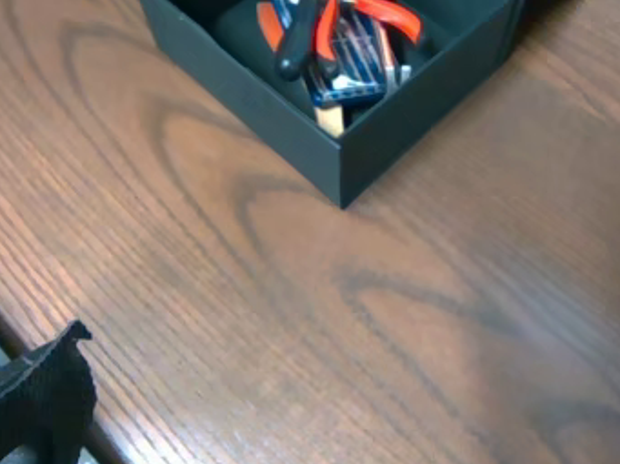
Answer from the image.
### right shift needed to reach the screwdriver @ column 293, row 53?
no

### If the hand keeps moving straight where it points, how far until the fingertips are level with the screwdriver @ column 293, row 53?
12 in

